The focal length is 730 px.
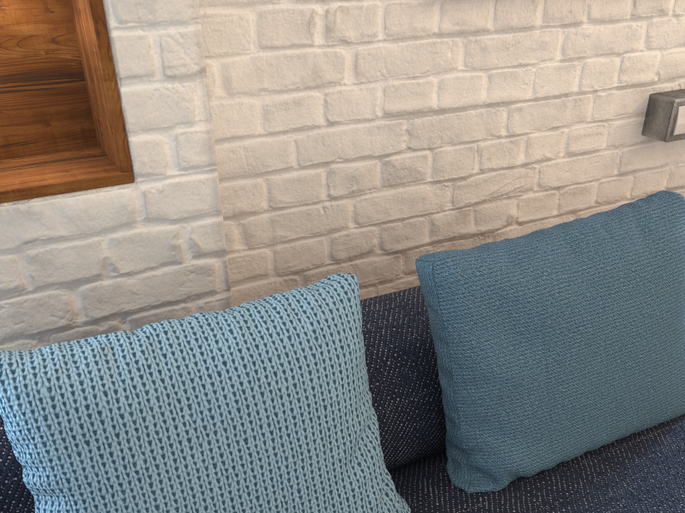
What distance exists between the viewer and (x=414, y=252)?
1.73 m

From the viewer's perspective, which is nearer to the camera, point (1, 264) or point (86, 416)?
point (86, 416)

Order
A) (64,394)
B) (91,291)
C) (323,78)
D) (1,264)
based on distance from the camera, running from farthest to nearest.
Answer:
(323,78)
(91,291)
(1,264)
(64,394)

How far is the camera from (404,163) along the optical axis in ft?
5.36

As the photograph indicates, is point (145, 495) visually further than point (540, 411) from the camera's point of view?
No

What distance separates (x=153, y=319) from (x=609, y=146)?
1.24 meters

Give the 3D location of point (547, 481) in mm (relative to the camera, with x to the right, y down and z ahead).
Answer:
(351, 381, 1192)

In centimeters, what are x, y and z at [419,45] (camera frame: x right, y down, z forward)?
(16, -41, 156)

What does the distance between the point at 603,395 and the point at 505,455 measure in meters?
0.21

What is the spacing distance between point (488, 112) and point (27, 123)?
37.4 inches

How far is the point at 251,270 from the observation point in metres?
1.55

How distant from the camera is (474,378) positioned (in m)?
1.14

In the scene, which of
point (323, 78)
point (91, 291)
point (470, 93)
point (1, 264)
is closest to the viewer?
point (1, 264)

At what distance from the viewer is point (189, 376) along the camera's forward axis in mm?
930

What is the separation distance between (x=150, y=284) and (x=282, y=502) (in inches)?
19.2

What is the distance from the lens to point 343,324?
1.03 m

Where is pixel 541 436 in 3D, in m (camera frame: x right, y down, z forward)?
(0.33, 0.30, 1.18)

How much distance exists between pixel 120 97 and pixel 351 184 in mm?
567

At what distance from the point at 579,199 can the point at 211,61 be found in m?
1.02

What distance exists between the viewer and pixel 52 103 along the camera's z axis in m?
1.28

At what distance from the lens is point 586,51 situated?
1.76 meters

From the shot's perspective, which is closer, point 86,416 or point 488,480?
point 86,416

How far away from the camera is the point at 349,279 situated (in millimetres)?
1071
